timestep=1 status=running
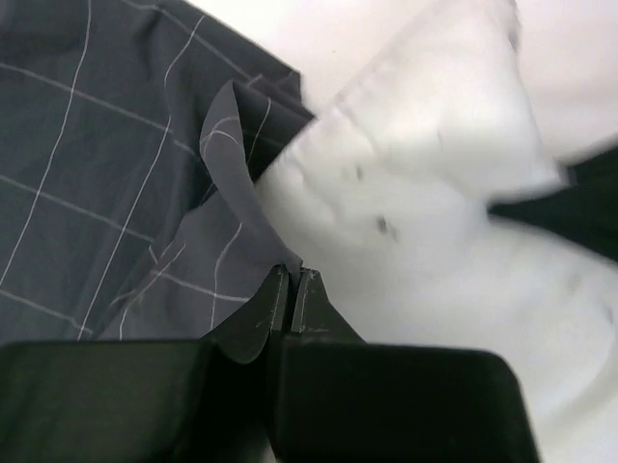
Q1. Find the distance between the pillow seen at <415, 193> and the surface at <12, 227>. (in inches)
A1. 13.6 inches

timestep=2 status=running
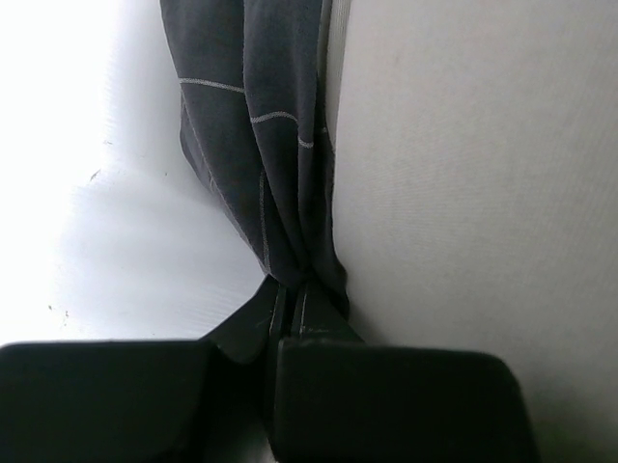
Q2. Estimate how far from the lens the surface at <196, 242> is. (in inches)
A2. It's about 12.2 inches away.

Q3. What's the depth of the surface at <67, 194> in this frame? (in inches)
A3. Approximately 10.3 inches.

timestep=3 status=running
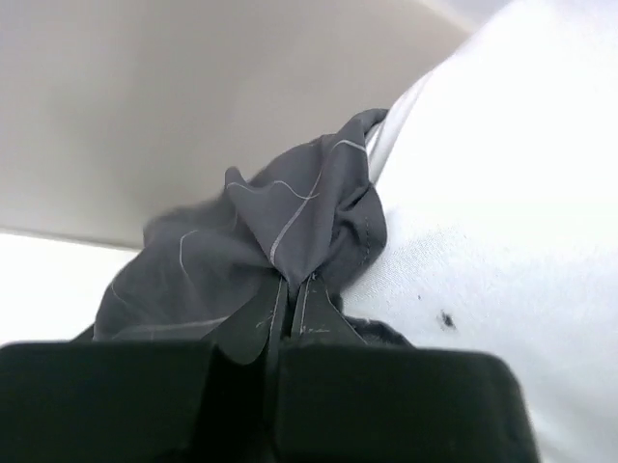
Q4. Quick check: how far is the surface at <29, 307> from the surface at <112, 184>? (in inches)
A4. Estimated: 8.6 inches.

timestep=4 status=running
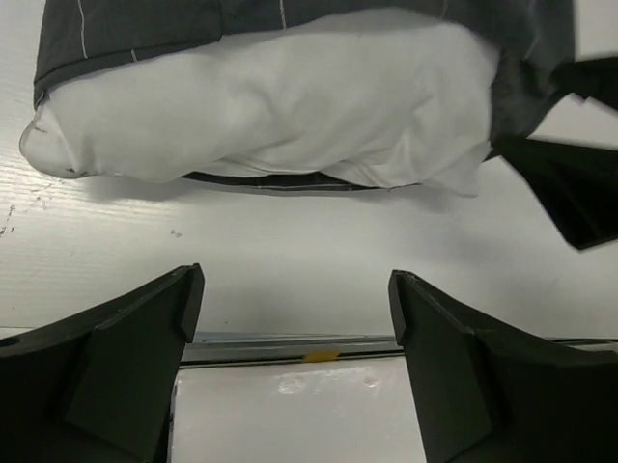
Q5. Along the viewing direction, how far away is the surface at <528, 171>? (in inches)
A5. The surface at <528, 171> sits about 8.4 inches away.

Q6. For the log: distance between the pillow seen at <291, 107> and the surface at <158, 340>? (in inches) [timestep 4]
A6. 6.1 inches

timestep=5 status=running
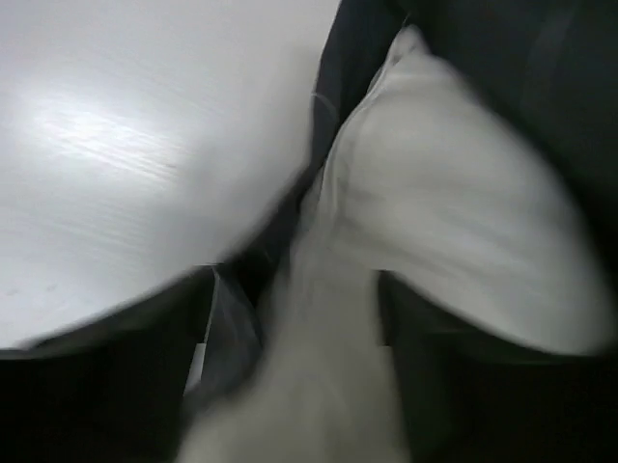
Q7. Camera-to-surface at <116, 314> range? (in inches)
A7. 3.7 inches or so.

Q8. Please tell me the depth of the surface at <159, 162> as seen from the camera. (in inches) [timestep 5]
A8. 11.9 inches from the camera.

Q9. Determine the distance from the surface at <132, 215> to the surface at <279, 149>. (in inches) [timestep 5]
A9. 5.2 inches

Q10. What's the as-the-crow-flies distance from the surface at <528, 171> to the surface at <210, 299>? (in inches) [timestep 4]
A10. The distance is about 10.2 inches.

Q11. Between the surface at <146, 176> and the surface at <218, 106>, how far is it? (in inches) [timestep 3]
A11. Looks like 6.2 inches.

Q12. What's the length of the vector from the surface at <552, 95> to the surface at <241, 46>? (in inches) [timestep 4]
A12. Estimated: 8.4 inches.

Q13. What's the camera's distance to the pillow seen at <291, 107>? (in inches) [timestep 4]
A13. Around 8.7 inches.

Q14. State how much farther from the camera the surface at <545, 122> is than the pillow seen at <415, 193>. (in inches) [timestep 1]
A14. Just about 6.7 inches.

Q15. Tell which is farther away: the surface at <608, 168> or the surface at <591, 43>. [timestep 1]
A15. I'd go with the surface at <591, 43>.

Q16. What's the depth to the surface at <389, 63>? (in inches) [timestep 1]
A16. Roughly 7.8 inches from the viewpoint.

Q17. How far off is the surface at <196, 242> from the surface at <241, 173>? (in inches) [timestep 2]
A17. ~8.1 inches

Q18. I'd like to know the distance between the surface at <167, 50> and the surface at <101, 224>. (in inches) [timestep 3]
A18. approx 13.1 inches

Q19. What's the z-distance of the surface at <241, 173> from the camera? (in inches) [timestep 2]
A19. About 4.8 inches.

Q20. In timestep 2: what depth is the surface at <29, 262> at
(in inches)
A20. Roughly 9.9 inches.

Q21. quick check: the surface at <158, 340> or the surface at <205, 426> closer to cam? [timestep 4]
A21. The surface at <158, 340> is nearer.

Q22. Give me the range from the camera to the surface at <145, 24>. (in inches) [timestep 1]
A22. Roughly 13.3 inches from the viewpoint.

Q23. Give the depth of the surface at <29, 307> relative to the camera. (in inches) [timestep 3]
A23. The surface at <29, 307> sits about 21.2 inches away.

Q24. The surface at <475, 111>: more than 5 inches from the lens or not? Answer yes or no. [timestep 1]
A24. yes

